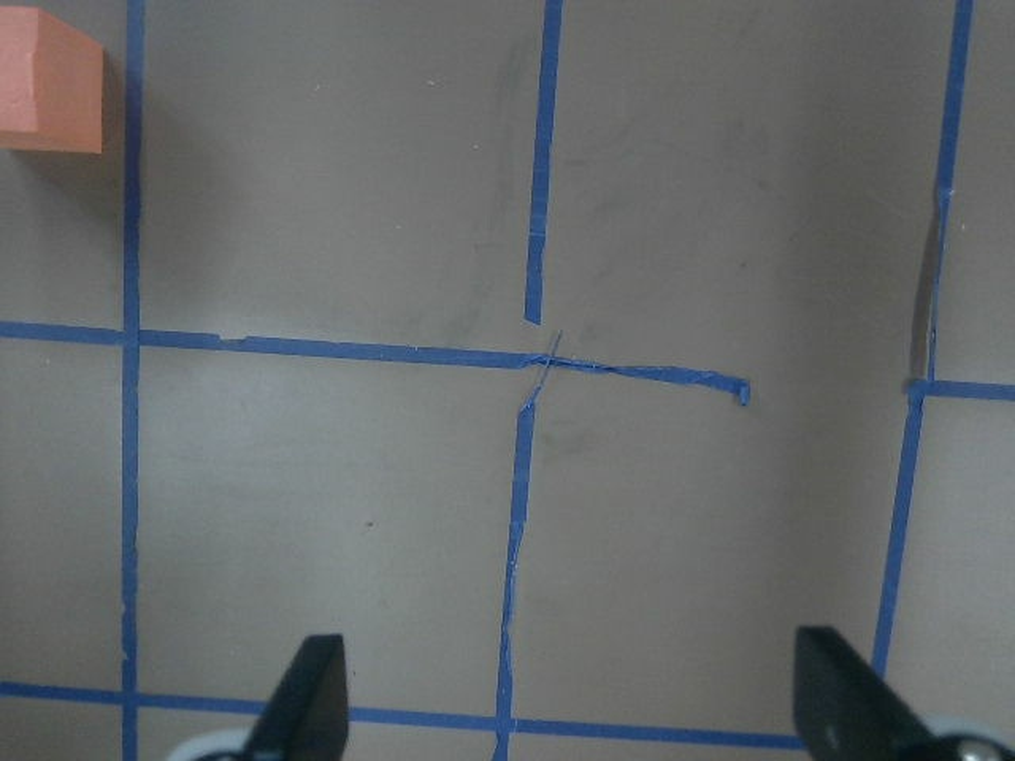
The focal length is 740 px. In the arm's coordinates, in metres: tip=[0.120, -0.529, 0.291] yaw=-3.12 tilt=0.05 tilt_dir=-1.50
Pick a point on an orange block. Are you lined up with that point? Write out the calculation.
Orange block: pixel (51, 62)
Going straight down, the gripper lands at: (536, 449)
Offset right in the image ≈ -0.252 m
Offset up in the image ≈ 0.219 m
Image right, in the arm's axes = (cos(yaw), sin(yaw)) = (cos(-3.12), sin(-3.12)) = (-1.000, -0.022)
Image up, in the arm's axes = (-sin(yaw), cos(yaw)) = (0.022, -1.000)
Move = offset right * image right + offset up * image up = -0.252 * (-1.000, -0.022) + 0.219 * (0.022, -1.000) = (0.257, -0.213) m
Goal = tip + move = (0.120, -0.529) + (0.257, -0.213) = (0.377, -0.742) m
Length of the move = sqrt(0.257^2 + (-0.213)^2) = 0.334 m
Lined up (within 0.02 m)? 0.334 >= 0.02, so no
